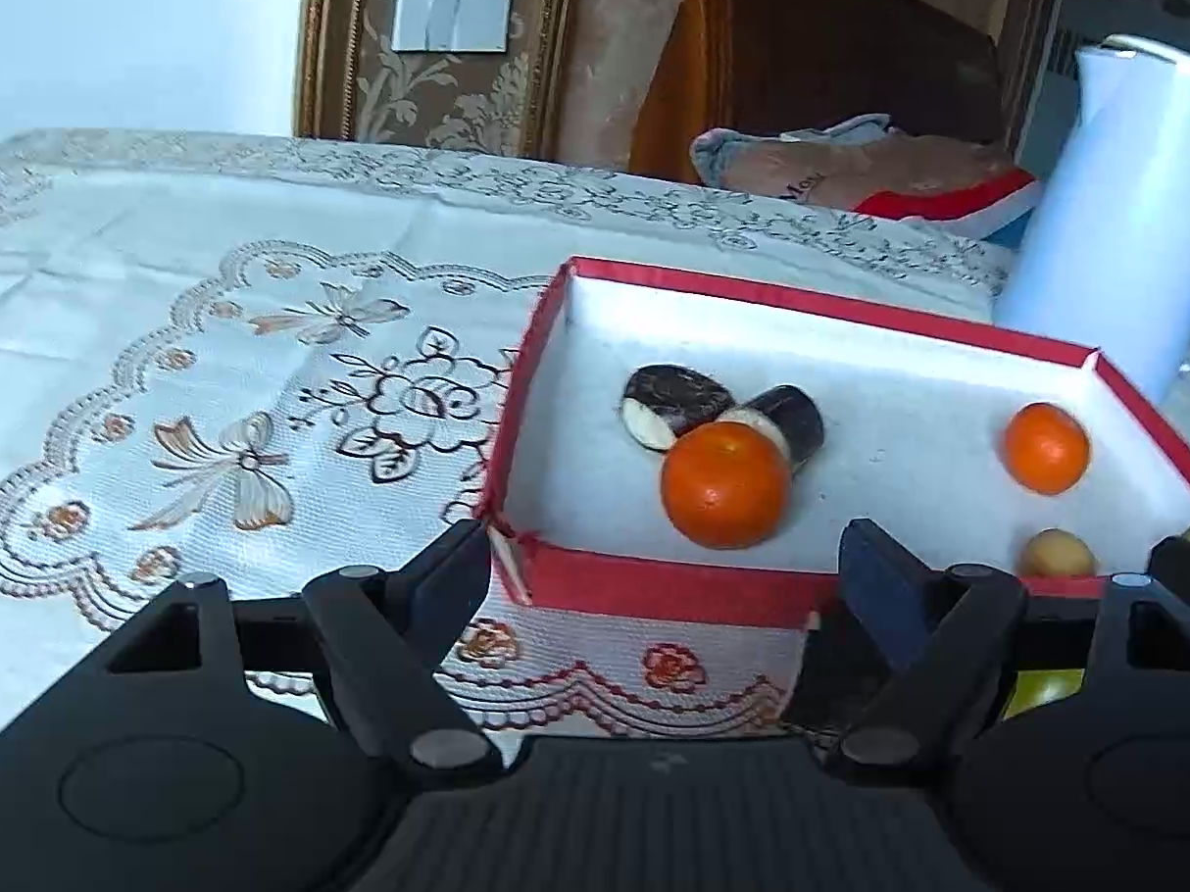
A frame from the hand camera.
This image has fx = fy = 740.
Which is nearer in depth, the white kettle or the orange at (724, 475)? The orange
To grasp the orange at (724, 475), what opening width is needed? 4.2 cm
